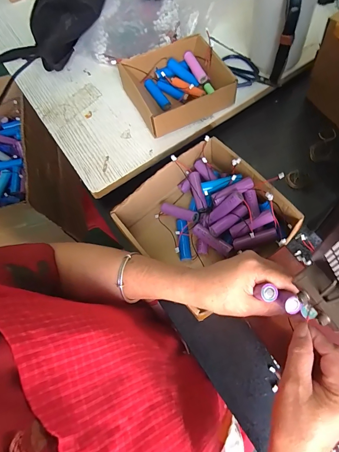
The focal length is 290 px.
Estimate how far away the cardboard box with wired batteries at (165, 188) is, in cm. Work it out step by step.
Edge pixels: (139, 252), (247, 162)
Physical span ≈ 21.4 cm
Apparent span = √((247 − 139)² + (252 − 162)²) = 141 px
Distance = focal length × physical span / apparent span = 290 × 21.4 / 141 = 44.0 cm
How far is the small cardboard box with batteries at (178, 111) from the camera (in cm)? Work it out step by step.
Edge pixels: (132, 104), (225, 64)
Physical span ≈ 17.6 cm
Apparent span = √((225 − 132)² + (104 − 64)²) = 101 px
Distance = focal length × physical span / apparent span = 290 × 17.6 / 101 = 50.5 cm
